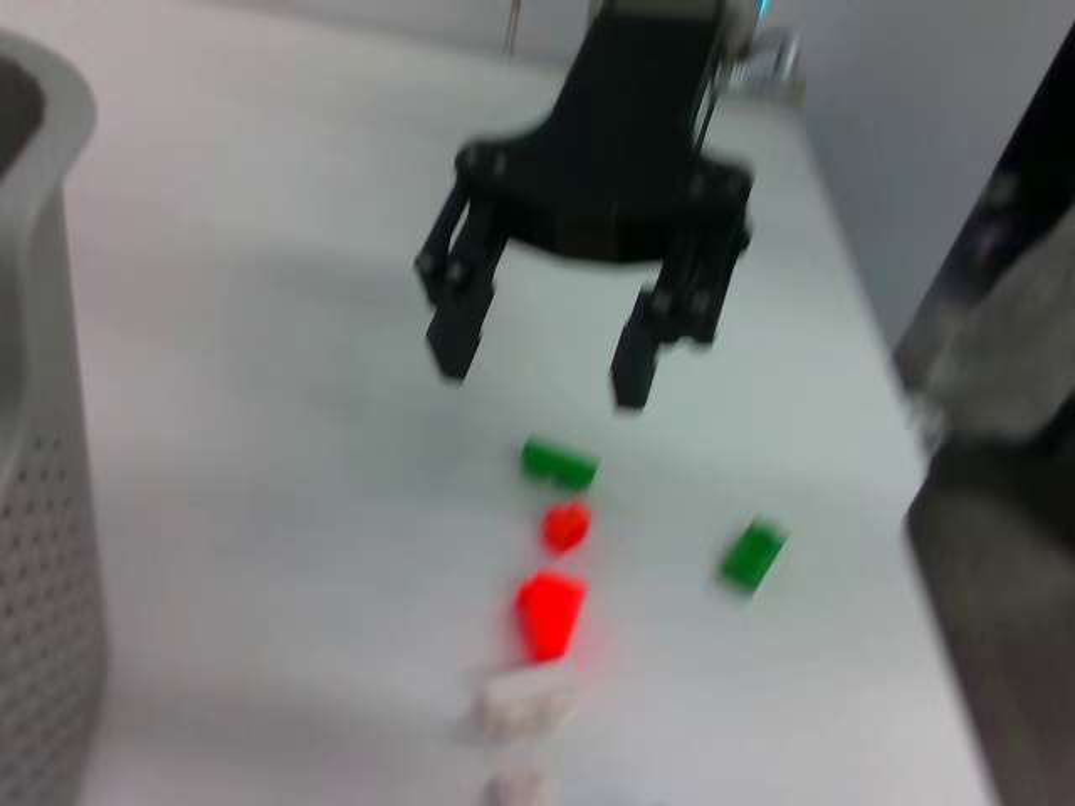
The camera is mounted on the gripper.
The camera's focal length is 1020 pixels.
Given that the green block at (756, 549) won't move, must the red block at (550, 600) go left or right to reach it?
Right
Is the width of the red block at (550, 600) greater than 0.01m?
Yes
